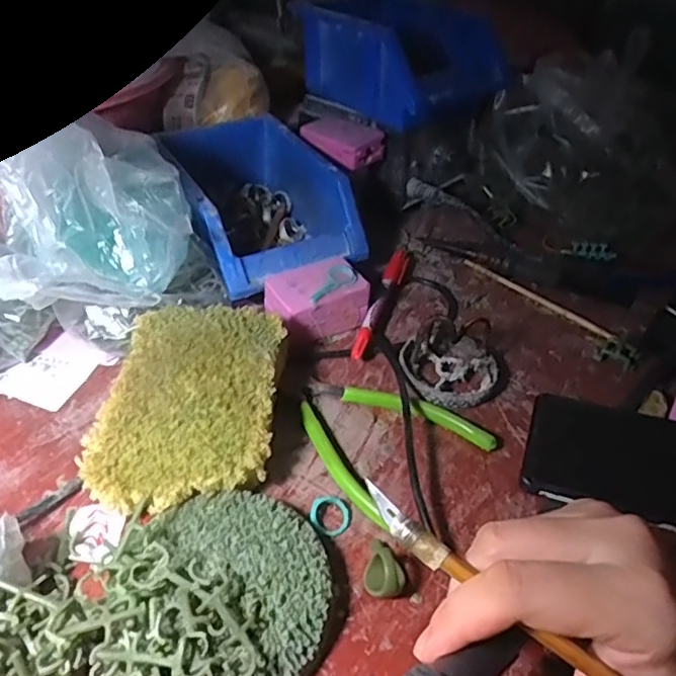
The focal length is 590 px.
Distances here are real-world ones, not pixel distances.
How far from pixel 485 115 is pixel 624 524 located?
453 mm

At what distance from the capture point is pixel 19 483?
33.8 centimetres

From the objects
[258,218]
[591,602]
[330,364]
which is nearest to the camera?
[591,602]

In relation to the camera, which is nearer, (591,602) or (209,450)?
(591,602)

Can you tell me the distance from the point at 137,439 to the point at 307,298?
153 mm

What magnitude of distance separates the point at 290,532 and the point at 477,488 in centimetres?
12.1

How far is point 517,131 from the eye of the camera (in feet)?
1.75

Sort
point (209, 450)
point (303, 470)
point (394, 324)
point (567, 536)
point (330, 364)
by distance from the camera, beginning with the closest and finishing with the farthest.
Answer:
point (567, 536), point (209, 450), point (303, 470), point (330, 364), point (394, 324)

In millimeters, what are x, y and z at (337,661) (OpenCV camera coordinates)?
(0, 153, 279)

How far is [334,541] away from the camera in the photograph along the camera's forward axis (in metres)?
0.32

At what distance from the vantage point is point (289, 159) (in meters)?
0.53

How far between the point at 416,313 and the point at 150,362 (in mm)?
218

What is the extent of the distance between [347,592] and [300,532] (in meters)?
0.04

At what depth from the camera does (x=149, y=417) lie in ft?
1.07

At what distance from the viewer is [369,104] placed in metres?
0.53

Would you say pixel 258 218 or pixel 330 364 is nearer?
pixel 330 364

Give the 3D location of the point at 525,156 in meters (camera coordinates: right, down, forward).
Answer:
(0.166, -0.161, 0.521)

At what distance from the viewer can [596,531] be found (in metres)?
0.21

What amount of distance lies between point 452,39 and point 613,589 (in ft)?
1.73

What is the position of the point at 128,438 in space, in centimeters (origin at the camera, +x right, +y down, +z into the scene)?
(-11.4, 5.5, 32.1)

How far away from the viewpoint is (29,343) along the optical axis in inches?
15.54

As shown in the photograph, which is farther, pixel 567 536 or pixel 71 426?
pixel 71 426

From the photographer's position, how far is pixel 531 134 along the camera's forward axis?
1.706 feet
